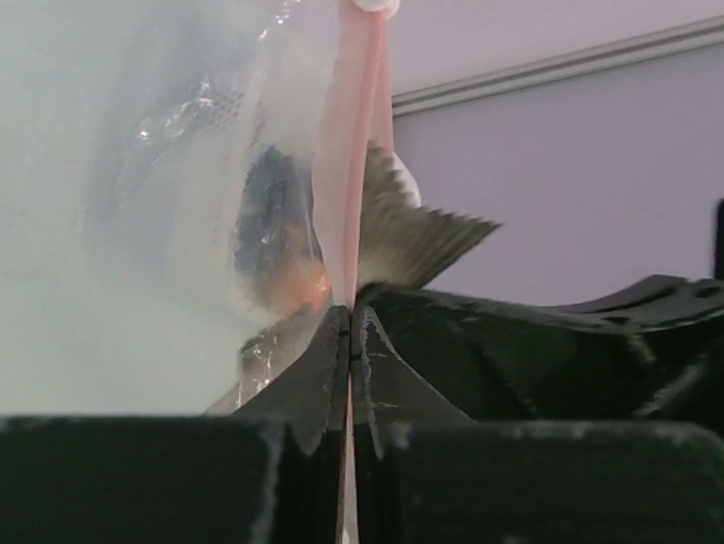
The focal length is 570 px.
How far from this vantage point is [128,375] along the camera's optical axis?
0.43m

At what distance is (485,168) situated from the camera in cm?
86.4

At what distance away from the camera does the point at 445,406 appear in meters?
0.09

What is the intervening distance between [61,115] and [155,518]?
16.92 inches

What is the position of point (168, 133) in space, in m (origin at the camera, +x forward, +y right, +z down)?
(0.478, -0.165, -0.118)

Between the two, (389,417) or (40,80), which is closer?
(389,417)

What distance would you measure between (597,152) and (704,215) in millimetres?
158

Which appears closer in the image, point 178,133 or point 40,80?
point 40,80

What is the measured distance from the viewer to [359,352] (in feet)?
0.36

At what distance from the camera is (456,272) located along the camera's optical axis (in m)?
0.88

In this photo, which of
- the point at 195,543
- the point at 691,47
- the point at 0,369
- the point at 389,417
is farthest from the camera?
the point at 691,47

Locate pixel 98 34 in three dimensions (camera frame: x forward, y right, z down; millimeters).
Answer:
(421, -201, -181)

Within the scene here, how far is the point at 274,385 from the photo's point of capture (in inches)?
3.67

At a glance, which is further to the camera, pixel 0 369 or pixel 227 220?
pixel 227 220

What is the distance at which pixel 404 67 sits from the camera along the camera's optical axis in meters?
0.84

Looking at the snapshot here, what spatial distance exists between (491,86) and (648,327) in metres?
0.75

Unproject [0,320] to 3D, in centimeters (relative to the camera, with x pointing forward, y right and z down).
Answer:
(34.7, -22.3, 3.0)

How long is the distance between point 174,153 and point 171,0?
143 millimetres

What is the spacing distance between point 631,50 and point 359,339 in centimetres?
80.5

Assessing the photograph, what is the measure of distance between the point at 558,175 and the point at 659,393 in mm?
693

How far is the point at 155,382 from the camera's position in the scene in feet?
1.49

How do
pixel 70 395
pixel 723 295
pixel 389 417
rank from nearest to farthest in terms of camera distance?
pixel 389 417, pixel 723 295, pixel 70 395

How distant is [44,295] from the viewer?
0.37 meters
